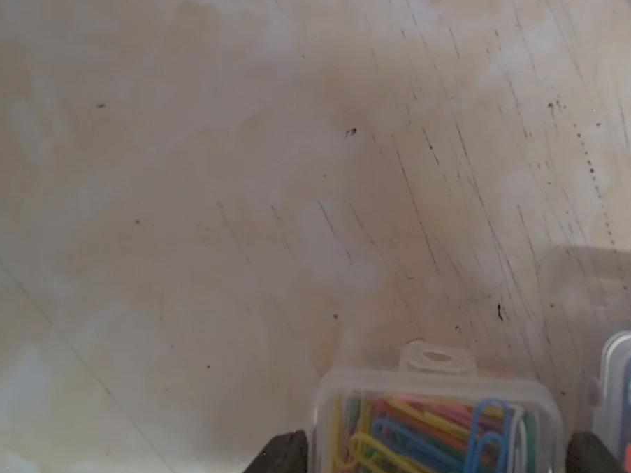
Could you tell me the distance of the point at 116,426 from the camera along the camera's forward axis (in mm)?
134

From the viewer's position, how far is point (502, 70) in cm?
10.0

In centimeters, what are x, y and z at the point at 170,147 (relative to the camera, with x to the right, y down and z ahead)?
(-3.3, -2.0, 12.2)

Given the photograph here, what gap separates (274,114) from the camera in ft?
0.38

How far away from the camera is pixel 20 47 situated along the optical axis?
0.13 metres

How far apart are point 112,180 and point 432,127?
0.255 feet

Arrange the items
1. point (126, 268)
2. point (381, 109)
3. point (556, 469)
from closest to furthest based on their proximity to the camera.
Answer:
1. point (556, 469)
2. point (381, 109)
3. point (126, 268)

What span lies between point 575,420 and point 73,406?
0.403 ft

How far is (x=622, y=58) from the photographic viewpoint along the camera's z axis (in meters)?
0.09

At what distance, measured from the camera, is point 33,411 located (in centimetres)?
13.8

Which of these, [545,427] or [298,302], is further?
[298,302]

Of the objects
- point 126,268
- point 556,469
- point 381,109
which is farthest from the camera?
point 126,268

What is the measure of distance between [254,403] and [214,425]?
1.1 cm

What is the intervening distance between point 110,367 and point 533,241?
107 mm

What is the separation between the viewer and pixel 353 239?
113 millimetres

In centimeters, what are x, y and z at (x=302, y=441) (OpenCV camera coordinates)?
(-0.1, 3.9, 10.3)

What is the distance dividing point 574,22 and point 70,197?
126mm

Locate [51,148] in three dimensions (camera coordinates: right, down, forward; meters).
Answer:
(-0.060, -0.020, 0.129)

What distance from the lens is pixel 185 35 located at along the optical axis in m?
0.12

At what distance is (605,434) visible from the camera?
83 mm

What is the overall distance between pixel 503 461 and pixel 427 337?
0.102ft

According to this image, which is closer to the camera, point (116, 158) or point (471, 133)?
point (471, 133)
